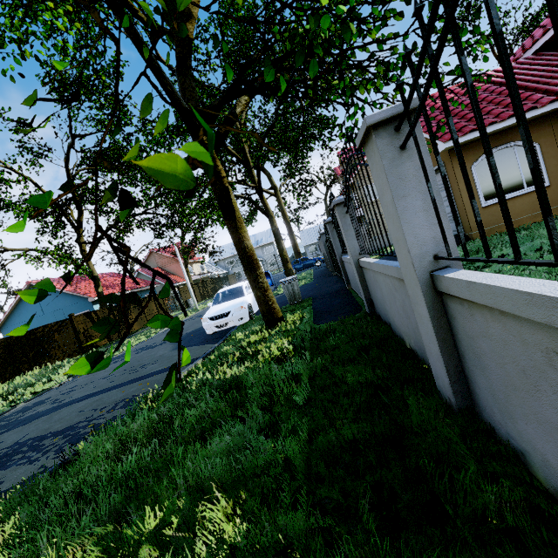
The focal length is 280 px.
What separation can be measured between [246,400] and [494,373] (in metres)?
2.87

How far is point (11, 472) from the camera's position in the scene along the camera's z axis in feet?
13.8

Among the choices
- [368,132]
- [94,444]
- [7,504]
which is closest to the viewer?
[368,132]

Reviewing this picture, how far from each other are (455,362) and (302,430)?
5.05 feet

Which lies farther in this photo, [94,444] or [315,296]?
[315,296]

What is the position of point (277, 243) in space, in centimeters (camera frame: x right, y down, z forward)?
(-9, -240, 1900)

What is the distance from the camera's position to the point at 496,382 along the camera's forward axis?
1.78 metres

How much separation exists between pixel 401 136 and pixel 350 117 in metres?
3.67

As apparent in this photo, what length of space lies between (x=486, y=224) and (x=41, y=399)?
50.1ft

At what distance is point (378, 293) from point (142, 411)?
4.46 m

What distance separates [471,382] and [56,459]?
18.4ft

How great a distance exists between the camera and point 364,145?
2.49m

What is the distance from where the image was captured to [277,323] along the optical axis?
7230 mm

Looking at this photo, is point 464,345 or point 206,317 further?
point 206,317

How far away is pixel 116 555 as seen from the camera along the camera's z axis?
6.43ft

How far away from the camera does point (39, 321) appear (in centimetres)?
2553

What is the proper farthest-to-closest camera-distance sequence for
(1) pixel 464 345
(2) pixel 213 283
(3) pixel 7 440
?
(2) pixel 213 283 → (3) pixel 7 440 → (1) pixel 464 345

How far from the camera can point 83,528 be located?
2.36 m

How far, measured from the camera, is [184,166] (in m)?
0.64

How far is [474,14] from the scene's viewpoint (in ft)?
11.7

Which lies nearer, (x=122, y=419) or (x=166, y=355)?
(x=122, y=419)

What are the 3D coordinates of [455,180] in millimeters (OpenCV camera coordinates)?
(5740, -3189, 9070)

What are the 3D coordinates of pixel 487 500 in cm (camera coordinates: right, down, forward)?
(118, 125, 157)
